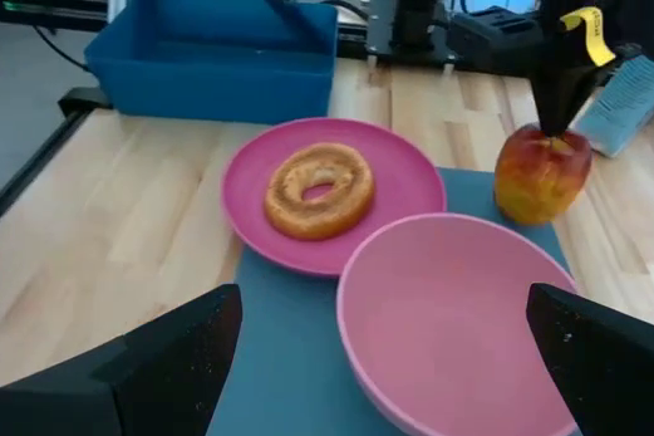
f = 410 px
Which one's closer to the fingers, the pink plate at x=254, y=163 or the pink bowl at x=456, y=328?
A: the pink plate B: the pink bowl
B

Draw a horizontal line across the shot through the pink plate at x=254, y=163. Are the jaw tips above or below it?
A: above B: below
B

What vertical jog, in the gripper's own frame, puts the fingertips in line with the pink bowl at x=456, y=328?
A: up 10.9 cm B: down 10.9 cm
B

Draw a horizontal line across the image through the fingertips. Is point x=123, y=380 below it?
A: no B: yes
B

